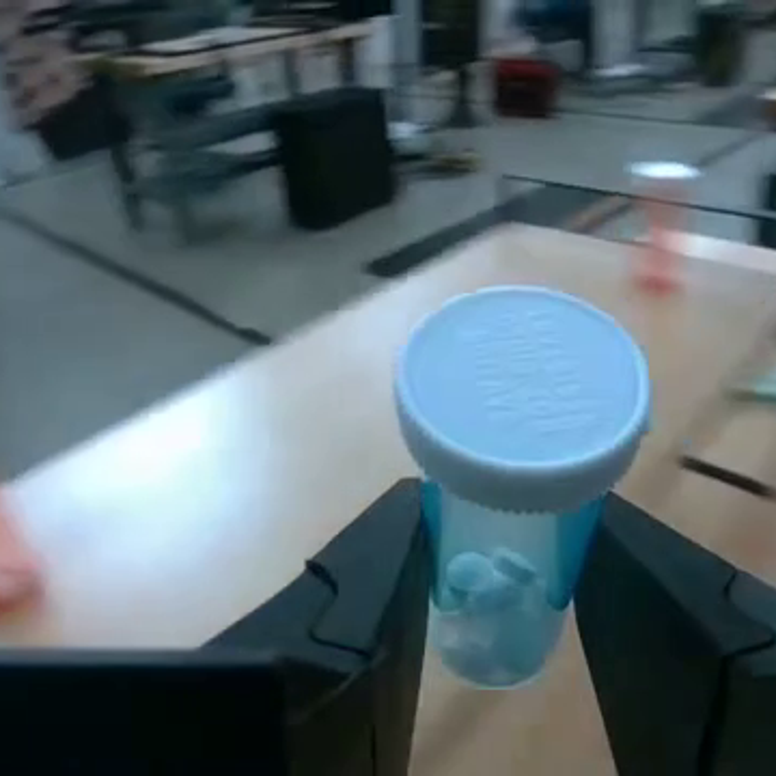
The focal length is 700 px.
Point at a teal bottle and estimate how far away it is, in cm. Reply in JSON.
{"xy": [511, 486], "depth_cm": 7.3}
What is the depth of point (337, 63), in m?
3.59
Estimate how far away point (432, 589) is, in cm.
9.7
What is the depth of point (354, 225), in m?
3.37
